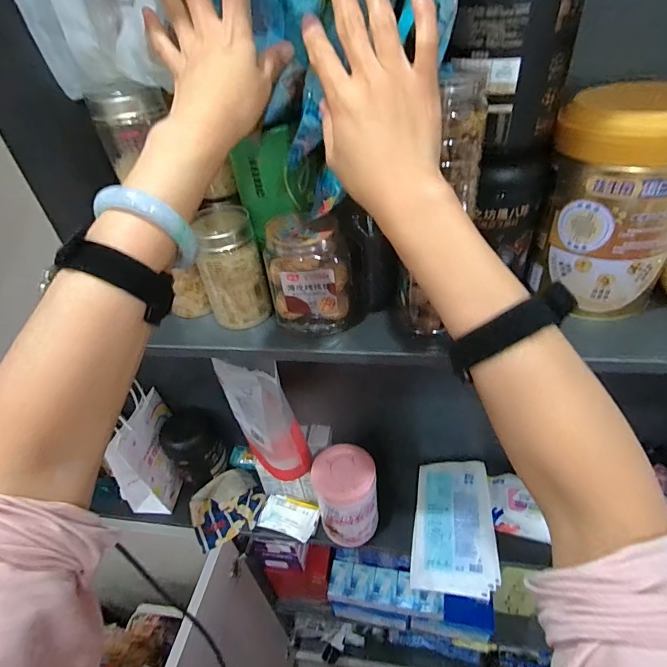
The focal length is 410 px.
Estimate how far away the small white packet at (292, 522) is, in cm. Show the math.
Endpoints: (262, 507), (317, 527)
Real size ≈ 10.6 cm
Apparent size = √((317 - 262)² + (527 - 507)²) = 59 px
Depth = focal length × real size / apparent size = 410 × 10.6 / 59 = 73.7 cm
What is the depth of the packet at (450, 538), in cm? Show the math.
Endpoints: (457, 461), (457, 596)
Real size ≈ 23.4 cm
Apparent size = 596 - 461 = 135 px
Depth = focal length × real size / apparent size = 410 × 23.4 / 135 = 71.1 cm
